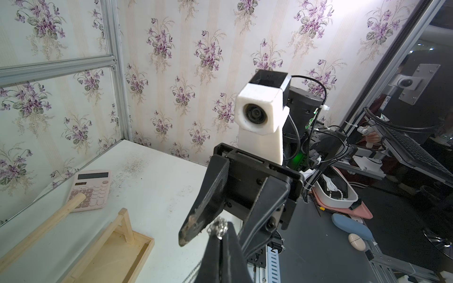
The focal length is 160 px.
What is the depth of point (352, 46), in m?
0.543
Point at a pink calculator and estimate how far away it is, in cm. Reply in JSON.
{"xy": [92, 182], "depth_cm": 60.6}
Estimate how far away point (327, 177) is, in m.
0.875
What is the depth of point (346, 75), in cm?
58.6
